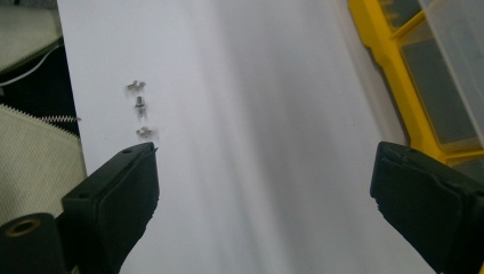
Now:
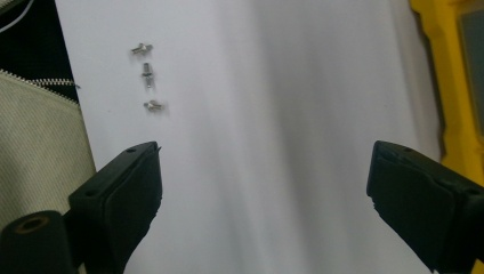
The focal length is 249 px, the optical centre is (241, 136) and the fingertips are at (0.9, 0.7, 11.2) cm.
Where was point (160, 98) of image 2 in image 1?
[150, 125]
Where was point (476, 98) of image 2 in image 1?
[428, 112]
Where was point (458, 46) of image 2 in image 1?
[405, 70]
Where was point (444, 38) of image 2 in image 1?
[392, 64]
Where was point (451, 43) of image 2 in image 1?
[399, 68]
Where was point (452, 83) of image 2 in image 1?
[407, 101]
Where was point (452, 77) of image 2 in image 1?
[406, 95]
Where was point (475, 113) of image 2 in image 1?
[431, 124]
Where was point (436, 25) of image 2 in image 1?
[384, 55]
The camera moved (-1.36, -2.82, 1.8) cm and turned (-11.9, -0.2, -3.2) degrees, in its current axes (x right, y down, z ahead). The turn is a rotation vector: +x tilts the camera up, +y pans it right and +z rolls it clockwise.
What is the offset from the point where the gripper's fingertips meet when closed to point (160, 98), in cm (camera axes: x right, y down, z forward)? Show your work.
Match in image 1: (150, 125)
Lens distortion: small
Corrected for the turn = (150, 125) rotated by (11.9, 0.2, 3.2) degrees = (150, 67)
Parallax in y = 67 - 98 = -31 px
Pixels from centre = 67 - 136 = -69 px
Depth = (focal length · move down - pixels from centre · move ahead) / parallax = (249 · (-2.82) - (-69) · 1.8) / (-31) = (-702.18 - (-124.2)) / (-31) = -577.98 / (-31) = 18.6 cm
Right of the camera = (x - centre x) · depth / focal length = (160 - 241) · 18.6 / 249 = -6.1 cm
Down from the camera = (y - centre y) · depth / focal length = (98 - 136) · 18.6 / 249 = -2.8 cm
Offset = (right, down, depth) - fingertips = (-6.1, -2.8, 18.6) - (0.9, 0.7, 11.2) = (-7.0, -3.5, 7.4) cm
Is that point where the fingertips would close? no
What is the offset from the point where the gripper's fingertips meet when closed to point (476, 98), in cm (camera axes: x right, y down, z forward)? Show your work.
Match in image 1: (428, 112)
Lens distortion: small
Corrected for the turn = (428, 112) rotated by (11.9, 0.2, 3.2) degrees = (439, 69)
Parallax in x = 439 - 476 = -37 px
Pixels from centre = 439 - 241 = 198 px
Depth = (focal length · move right - pixels from centre · move ahead) / parallax = (249 · (-1.36) - 198 · 1.8) / (-37) = (-338.64 - 356.4) / (-37) = -695.04 / (-37) = 18.8 cm
Right of the camera ≈ 17.9 cm
Down from the camera ≈ -2.9 cm
Offset = (right, down, depth) - fingertips = (17.9, -2.9, 18.8) - (0.9, 0.7, 11.2) = (17.0, -3.6, 7.6) cm
Is that point where the fingertips would close? no
